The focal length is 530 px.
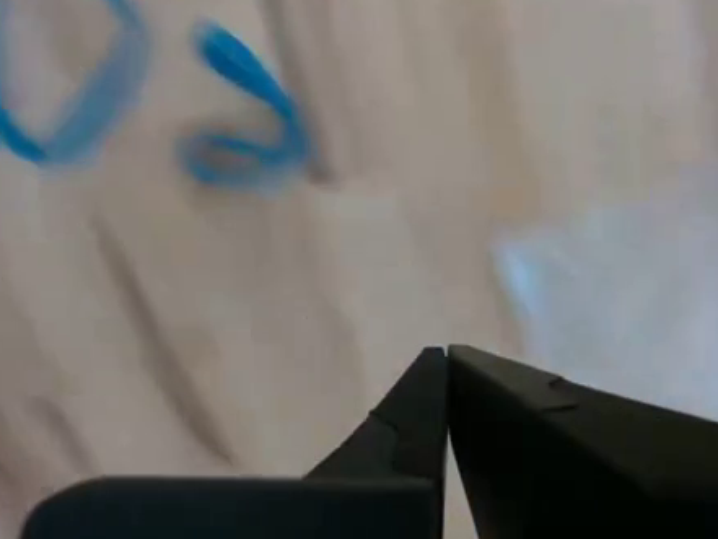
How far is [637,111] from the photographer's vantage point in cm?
21.8

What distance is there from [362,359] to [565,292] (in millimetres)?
95

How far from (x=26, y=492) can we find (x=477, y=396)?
182mm

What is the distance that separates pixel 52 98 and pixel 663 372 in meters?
0.278

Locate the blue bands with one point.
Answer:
(35,77)

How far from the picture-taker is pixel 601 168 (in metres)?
0.219

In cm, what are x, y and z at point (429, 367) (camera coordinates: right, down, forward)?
(1.2, 1.7, 9.2)

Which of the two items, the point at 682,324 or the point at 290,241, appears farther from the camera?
the point at 682,324

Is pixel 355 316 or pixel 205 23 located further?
pixel 355 316

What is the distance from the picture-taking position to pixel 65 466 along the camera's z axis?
190 millimetres

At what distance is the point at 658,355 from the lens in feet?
0.811

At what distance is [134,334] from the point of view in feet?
0.615

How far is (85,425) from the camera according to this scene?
0.189 m

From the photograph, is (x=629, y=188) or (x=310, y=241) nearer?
(x=310, y=241)

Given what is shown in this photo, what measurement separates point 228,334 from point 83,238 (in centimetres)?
5.7

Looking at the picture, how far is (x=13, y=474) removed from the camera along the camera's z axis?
18.7 centimetres

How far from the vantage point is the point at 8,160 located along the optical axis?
16.8cm

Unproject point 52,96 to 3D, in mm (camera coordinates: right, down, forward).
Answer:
(-93, -53, 168)
